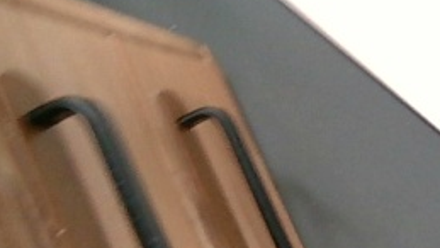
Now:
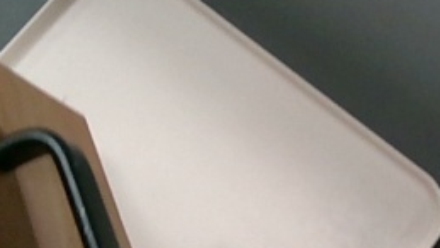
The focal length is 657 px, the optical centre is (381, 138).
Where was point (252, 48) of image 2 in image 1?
out of view
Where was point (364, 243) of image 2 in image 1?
out of view
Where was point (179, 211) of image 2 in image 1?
out of view
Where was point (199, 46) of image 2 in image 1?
out of view
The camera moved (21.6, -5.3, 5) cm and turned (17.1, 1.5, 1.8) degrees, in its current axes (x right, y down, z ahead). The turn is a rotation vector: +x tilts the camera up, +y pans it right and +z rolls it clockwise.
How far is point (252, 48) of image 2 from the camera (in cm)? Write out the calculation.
In image 1: out of view, so can't triangulate
Depth by eye ≈ 52.2 cm
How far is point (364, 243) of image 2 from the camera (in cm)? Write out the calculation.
In image 1: out of view, so can't triangulate
Depth by eye ≈ 46.8 cm
